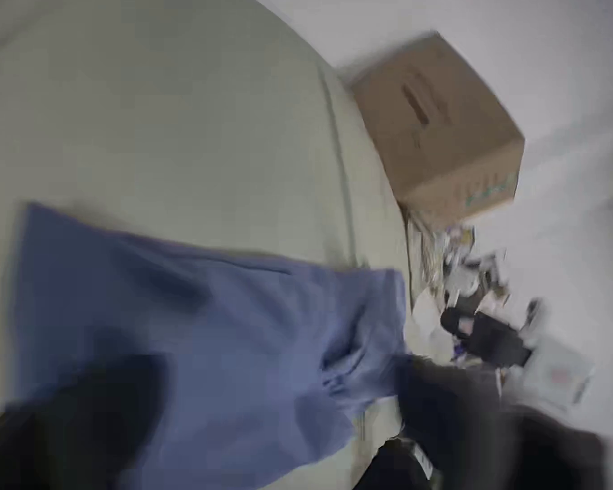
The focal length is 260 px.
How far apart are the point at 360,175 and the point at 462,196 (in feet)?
1.822

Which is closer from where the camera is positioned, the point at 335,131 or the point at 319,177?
the point at 319,177

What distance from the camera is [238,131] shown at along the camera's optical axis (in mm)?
255

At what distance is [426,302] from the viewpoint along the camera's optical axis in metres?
0.582

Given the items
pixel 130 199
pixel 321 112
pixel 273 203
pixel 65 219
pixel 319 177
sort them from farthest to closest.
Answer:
pixel 321 112 → pixel 319 177 → pixel 273 203 → pixel 130 199 → pixel 65 219

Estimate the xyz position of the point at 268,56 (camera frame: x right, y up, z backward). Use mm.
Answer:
(-66, 370, -409)

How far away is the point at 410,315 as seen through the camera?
21.51 inches

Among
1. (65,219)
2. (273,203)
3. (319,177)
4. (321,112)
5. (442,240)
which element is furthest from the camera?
(442,240)

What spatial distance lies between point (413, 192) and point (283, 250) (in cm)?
67.1

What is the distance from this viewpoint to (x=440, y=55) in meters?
0.739

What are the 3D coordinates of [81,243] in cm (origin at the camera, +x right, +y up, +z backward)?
(-11.6, 0.0, -9.8)

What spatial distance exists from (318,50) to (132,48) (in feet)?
2.907

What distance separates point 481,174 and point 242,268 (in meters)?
0.871

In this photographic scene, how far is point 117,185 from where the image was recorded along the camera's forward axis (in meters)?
0.132

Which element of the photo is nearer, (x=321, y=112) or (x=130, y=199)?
(x=130, y=199)

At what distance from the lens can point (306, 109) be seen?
1.449 ft

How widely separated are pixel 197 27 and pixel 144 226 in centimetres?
33.2

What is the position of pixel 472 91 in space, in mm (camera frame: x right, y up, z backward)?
(586, 516, -664)

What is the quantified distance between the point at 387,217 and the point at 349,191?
0.675 ft

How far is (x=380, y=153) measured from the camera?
33.90 inches

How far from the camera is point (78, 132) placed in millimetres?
113

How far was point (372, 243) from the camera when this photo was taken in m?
0.471

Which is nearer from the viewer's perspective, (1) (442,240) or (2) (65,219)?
(2) (65,219)
